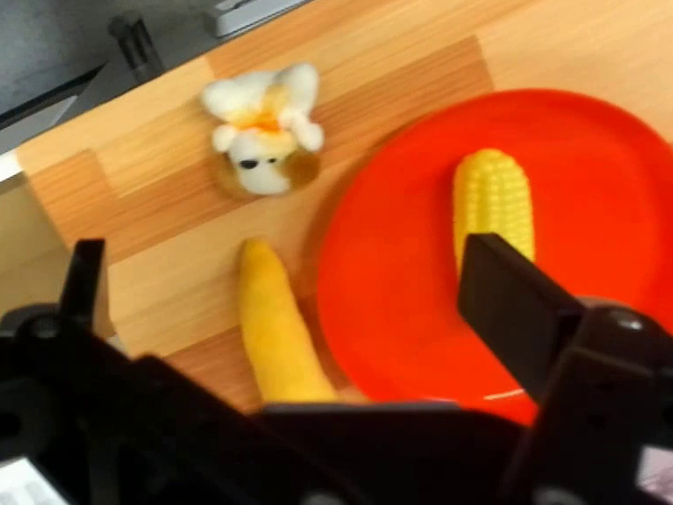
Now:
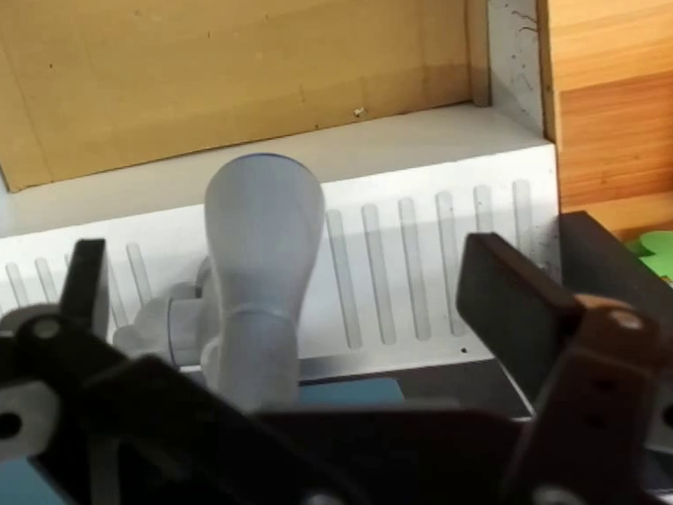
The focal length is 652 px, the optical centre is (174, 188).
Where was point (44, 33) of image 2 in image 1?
out of view
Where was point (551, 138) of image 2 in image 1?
hidden
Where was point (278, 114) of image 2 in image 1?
out of view
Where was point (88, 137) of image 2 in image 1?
out of view
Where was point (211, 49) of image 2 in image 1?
out of view
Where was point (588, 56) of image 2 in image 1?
[149, 336]
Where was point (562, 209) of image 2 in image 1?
hidden
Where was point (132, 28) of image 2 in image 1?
out of view
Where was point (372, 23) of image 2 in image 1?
[33, 287]
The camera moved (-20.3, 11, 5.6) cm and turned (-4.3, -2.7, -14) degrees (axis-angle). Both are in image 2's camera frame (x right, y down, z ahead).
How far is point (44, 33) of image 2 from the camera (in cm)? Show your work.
Same point in image 1: out of view, so can't triangulate
Depth by eye ≈ 41.8 cm
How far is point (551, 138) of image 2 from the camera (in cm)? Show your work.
Same point in image 1: hidden, so can't triangulate
Depth by eye ≈ 32.0 cm
